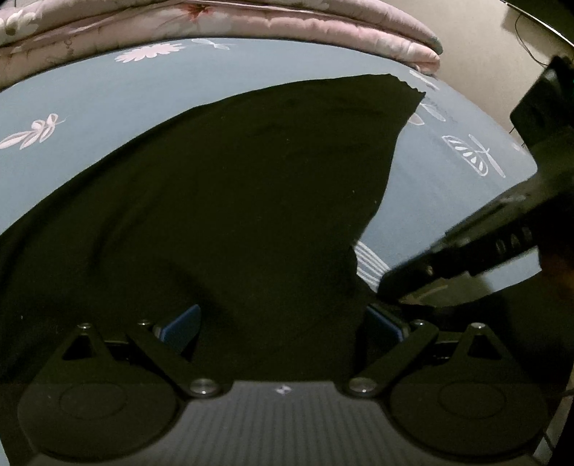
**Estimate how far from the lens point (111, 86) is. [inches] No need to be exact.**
That's 12 inches.

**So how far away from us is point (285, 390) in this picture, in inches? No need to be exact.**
I'd say 2 inches.

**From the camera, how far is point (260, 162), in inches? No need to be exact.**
Somewhere near 9 inches.

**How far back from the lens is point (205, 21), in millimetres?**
That's 478 millimetres.

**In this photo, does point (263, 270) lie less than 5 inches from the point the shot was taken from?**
no

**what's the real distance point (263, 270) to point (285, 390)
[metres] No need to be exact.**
0.12 metres or so.

